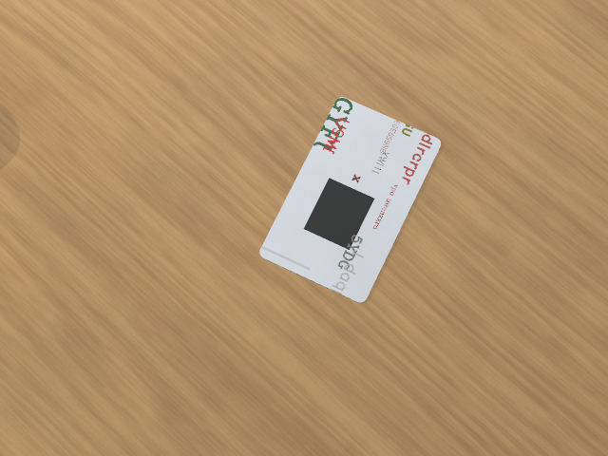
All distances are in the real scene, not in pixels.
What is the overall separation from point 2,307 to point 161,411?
0.294 ft

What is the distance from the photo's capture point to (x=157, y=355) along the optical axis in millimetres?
573

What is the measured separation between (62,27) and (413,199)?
19.1cm

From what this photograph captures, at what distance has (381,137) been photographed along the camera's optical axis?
1.940ft

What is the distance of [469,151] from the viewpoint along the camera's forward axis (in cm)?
58.8

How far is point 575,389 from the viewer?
557 mm

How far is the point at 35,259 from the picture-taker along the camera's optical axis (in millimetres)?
588

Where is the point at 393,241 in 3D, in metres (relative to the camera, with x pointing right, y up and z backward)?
(0.041, -0.006, -0.578)

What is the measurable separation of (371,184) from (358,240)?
2.7cm

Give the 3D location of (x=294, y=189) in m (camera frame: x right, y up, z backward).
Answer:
(-0.005, 0.018, -0.588)

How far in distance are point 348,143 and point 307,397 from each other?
12.0 centimetres

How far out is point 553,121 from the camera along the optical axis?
589 mm

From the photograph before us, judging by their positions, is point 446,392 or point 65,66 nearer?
point 446,392

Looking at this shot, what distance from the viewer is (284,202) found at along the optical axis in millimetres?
586

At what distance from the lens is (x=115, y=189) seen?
59.4 centimetres

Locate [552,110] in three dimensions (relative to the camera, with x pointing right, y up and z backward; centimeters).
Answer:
(11.6, 5.5, -59.0)

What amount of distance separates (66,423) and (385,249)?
0.163 m

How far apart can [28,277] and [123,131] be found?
82mm

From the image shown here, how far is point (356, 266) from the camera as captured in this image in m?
0.577
